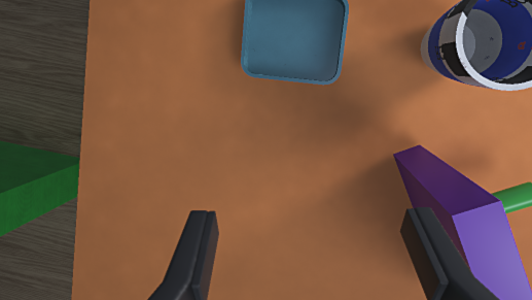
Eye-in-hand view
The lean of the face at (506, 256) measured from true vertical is 90°.
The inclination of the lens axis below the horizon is 74°.
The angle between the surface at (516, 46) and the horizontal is 84°.
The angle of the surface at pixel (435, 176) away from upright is 0°.
